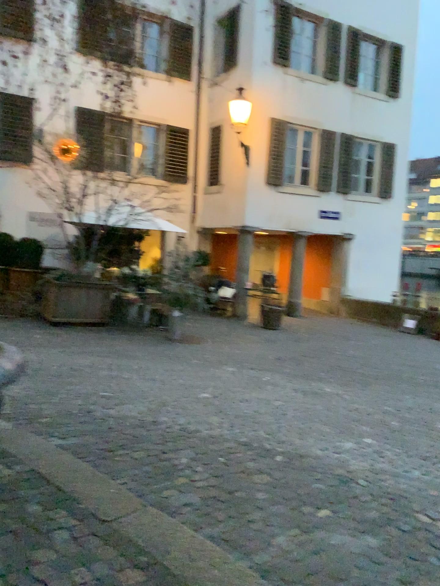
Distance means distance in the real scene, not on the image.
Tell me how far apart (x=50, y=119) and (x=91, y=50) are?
1.91 ft

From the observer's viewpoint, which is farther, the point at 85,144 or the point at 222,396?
the point at 222,396

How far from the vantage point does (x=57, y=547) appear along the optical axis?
216 centimetres

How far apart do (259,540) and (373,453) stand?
4.90ft

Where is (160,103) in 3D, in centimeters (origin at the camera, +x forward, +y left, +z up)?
(327, 39, 124)

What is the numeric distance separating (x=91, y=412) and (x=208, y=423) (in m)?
1.01

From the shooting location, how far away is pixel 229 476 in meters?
3.27

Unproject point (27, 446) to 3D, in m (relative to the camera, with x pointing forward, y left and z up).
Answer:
(3.18, 1.26, -1.05)

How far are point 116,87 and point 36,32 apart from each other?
661mm

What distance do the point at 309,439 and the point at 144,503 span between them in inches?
63.9

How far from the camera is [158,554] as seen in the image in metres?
2.19

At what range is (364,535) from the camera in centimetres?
267

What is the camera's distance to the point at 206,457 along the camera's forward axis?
11.5 ft

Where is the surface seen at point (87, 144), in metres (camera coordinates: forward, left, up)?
(3.69, 1.00, 1.08)

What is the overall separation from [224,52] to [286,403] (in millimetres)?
3291

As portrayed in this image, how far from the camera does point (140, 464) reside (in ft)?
10.9

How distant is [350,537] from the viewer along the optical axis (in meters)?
2.65

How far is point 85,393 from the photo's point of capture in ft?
15.3

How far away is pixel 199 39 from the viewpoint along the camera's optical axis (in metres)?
2.92
